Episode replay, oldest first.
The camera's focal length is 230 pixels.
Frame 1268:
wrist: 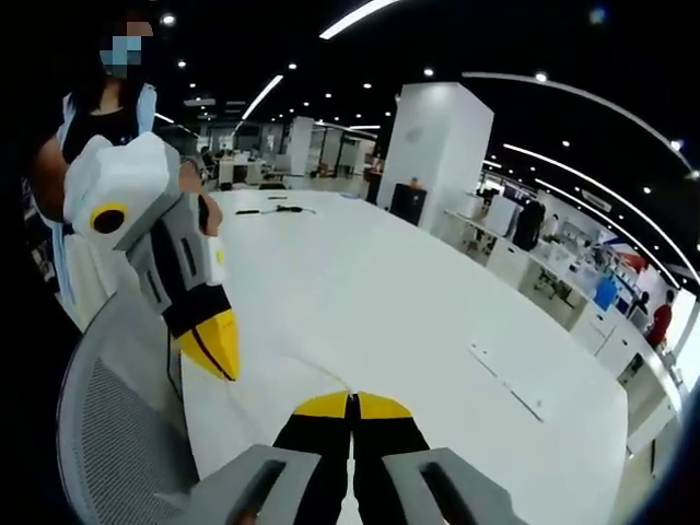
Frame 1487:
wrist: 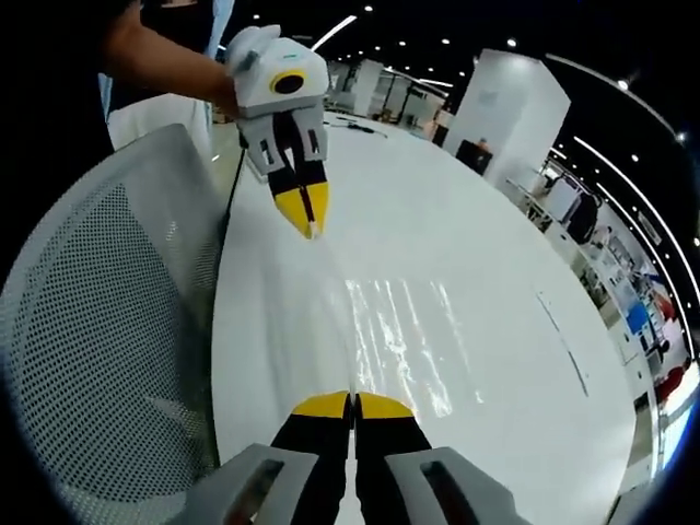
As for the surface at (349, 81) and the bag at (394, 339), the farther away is the surface at (349, 81).
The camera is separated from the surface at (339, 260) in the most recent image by 28.8cm.
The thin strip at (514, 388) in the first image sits 38.3cm from the camera.
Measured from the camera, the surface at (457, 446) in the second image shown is 16.2cm away.
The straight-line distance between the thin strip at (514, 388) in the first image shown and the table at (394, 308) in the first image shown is 36.8cm.
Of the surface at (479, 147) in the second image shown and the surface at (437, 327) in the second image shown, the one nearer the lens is the surface at (437, 327) in the second image shown.
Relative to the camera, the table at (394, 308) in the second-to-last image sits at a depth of 57.7cm.
